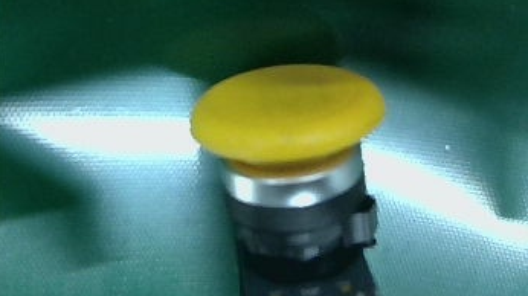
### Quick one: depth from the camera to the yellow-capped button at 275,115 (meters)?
About 0.133 meters from the camera.

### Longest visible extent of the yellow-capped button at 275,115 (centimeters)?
It measures roughly 3.7 centimeters.

